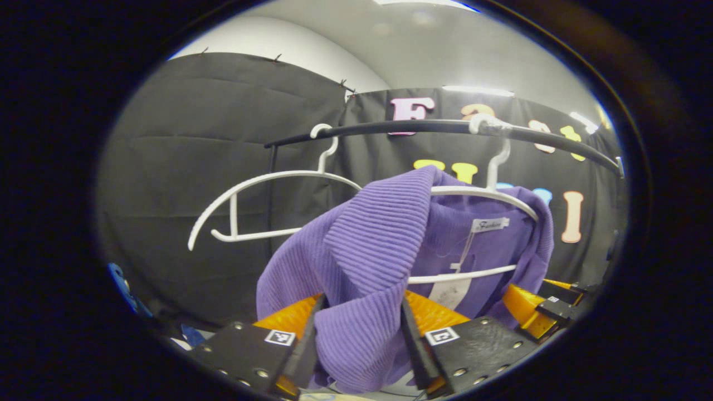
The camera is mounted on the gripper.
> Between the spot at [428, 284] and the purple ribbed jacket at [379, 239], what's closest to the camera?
purple ribbed jacket at [379, 239]
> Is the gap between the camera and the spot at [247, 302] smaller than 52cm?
nope
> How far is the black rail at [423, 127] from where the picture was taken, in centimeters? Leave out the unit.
18.2
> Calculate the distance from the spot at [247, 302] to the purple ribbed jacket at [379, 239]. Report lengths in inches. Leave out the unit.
43.4
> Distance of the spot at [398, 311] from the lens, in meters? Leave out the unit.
0.082
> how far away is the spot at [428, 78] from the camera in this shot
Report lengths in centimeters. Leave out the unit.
202.6
